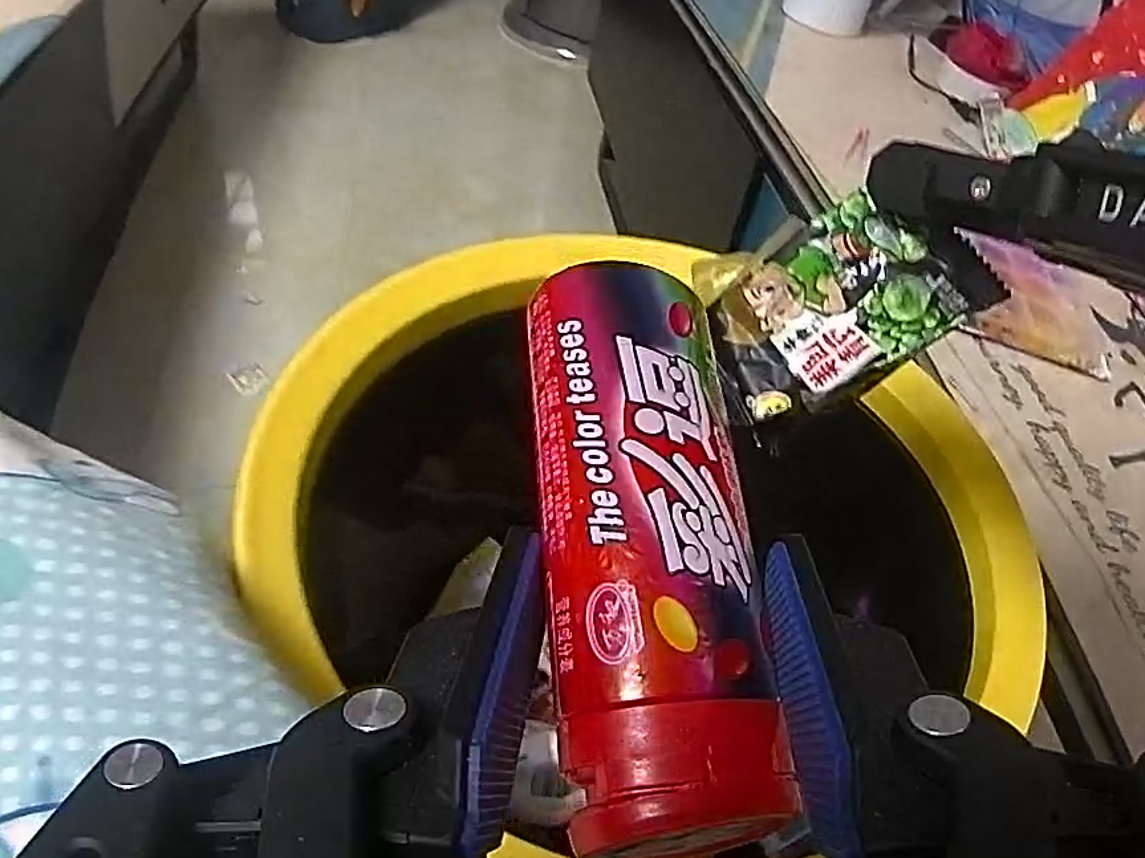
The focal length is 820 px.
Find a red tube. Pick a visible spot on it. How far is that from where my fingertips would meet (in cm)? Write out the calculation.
Where the fingertips would meet: at (657, 569), depth ≈ 13.1 cm
Red tube: at (652, 521), depth ≈ 10.3 cm
Forward = object depth - fingertip depth = 10.3 - 13.1 = -2.8 cm
Right of the fingertips ≈ -0.1 cm
Down from the fingertips ≈ -1.4 cm
Distance = sqrt(forward^2 + right^2 + down^2) = sqrt((-2.8)^2 + (-0.1)^2 + (-1.4)^2) = 3.1 cm
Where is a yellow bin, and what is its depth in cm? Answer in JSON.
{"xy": [983, 495], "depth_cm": 29.0}
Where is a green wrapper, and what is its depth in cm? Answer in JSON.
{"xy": [844, 316], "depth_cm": 20.6}
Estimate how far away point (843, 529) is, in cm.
35.1
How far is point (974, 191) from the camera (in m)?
0.17
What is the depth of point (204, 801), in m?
0.06
